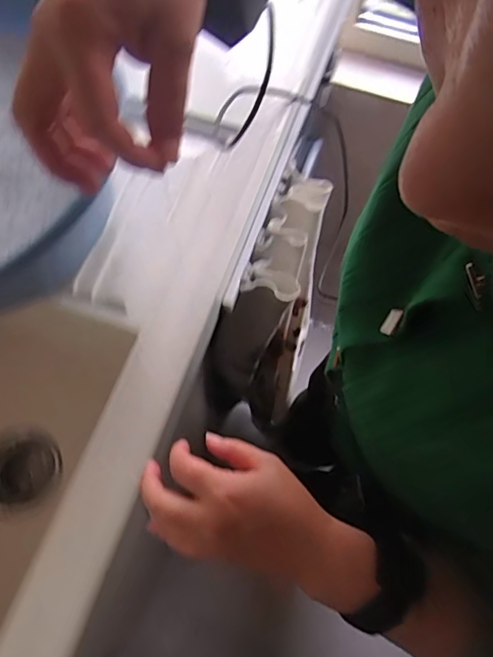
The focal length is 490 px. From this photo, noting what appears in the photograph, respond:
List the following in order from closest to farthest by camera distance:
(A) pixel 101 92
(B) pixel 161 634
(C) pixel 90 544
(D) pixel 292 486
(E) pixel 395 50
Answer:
(A) pixel 101 92
(D) pixel 292 486
(C) pixel 90 544
(E) pixel 395 50
(B) pixel 161 634

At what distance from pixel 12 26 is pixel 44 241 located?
0.31 metres

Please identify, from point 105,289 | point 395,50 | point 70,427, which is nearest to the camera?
point 105,289

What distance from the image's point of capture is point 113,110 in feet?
0.72

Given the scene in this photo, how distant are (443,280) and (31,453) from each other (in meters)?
0.62

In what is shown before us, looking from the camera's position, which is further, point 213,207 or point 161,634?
point 161,634

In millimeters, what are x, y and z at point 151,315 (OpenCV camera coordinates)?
(-96, -13, 492)

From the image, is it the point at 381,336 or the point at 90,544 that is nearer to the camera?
the point at 381,336

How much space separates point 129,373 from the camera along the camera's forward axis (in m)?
0.47

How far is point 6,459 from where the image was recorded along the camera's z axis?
0.67 meters

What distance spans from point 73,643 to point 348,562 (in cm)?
22.8

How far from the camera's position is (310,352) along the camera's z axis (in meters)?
1.26

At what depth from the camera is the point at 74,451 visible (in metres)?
0.72

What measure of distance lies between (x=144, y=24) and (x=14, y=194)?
0.30m

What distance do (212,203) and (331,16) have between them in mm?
347

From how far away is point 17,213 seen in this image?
1.471 ft

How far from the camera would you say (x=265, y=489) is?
336mm

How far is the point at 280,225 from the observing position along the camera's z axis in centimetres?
57.5

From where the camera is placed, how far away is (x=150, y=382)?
46.1cm

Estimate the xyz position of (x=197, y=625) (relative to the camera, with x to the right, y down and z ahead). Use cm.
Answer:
(-19.9, 120.9, 198.6)

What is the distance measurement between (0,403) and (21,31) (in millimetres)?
461

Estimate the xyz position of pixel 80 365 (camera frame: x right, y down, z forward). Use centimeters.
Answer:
(-24.4, 5.4, 71.5)

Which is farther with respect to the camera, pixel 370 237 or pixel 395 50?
pixel 395 50
